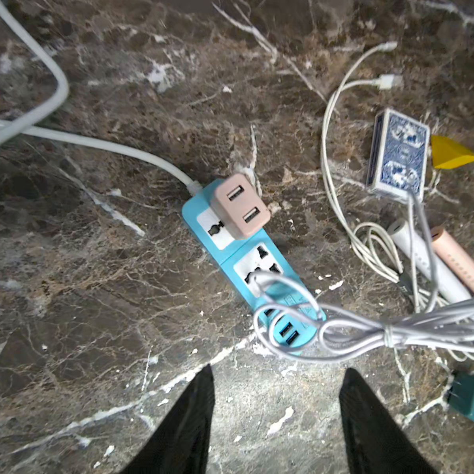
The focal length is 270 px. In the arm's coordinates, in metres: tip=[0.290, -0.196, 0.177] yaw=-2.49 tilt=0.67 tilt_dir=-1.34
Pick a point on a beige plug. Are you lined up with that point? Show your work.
Beige plug: pixel (241, 209)
Where the gripper would land if lowered vertically: (219, 311)
Offset right in the image ~ 0.004 m
Offset up in the image ~ 0.075 m
Image right, in the arm's axes = (cos(yaw), sin(yaw)) = (cos(-2.49), sin(-2.49)) = (-0.795, -0.606)
Image up, in the arm's axes = (-sin(yaw), cos(yaw)) = (0.606, -0.795)
Move = offset right * image right + offset up * image up = 0.004 * (-0.795, -0.606) + 0.075 * (0.606, -0.795) = (0.042, -0.062) m
Target = tip + move = (0.290, -0.196) + (0.042, -0.062) = (0.332, -0.258) m
Distance to move = sqrt(0.042**2 + (-0.062)**2) = 0.075 m
Lined up (within 0.02 m)? 0.075 >= 0.02, so no
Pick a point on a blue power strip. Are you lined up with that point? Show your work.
Blue power strip: pixel (230, 251)
Where the gripper would land if lowered vertically: (219, 311)
Offset right in the image ~ 0.005 m
Offset up in the image ~ 0.051 m
Image right, in the arm's axes = (cos(yaw), sin(yaw)) = (cos(-2.49), sin(-2.49)) = (-0.795, -0.606)
Image up, in the arm's axes = (-sin(yaw), cos(yaw)) = (0.606, -0.795)
Move = offset right * image right + offset up * image up = 0.005 * (-0.795, -0.606) + 0.051 * (0.606, -0.795) = (0.027, -0.044) m
Target = tip + move = (0.290, -0.196) + (0.027, -0.044) = (0.317, -0.240) m
Distance to move = sqrt(0.027**2 + (-0.044)**2) = 0.052 m
Lined up (within 0.02 m)? 0.052 >= 0.02, so no
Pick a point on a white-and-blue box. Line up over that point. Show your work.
White-and-blue box: pixel (401, 134)
Where the gripper would land if lowered vertically: (219, 311)
Offset right in the image ~ 0.201 m
Offset up in the image ~ 0.181 m
Image right, in the arm's axes = (cos(yaw), sin(yaw)) = (cos(-2.49), sin(-2.49)) = (-0.795, -0.606)
Image up, in the arm's axes = (-sin(yaw), cos(yaw)) = (0.606, -0.795)
Move = offset right * image right + offset up * image up = 0.201 * (-0.795, -0.606) + 0.181 * (0.606, -0.795) = (-0.050, -0.266) m
Target = tip + move = (0.290, -0.196) + (-0.050, -0.266) = (0.240, -0.462) m
Distance to move = sqrt((-0.050)**2 + (-0.266)**2) = 0.271 m
Lined up already (within 0.02 m)? 0.271 >= 0.02, so no
